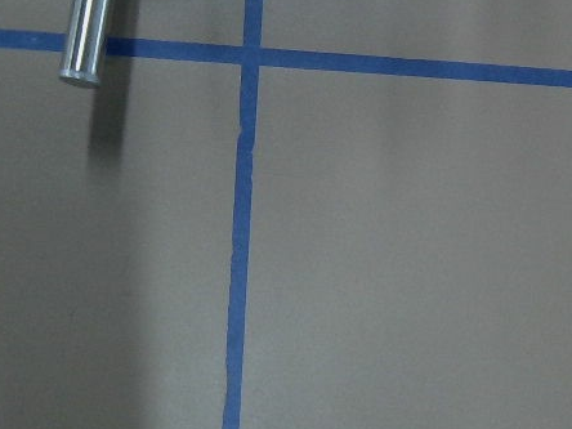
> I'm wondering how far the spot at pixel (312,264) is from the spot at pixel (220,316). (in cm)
6
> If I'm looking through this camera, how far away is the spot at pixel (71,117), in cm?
33
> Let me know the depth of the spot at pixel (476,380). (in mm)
357
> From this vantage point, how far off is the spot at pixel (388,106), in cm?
34
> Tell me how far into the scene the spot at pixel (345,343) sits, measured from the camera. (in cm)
35
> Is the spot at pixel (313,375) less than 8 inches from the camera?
no
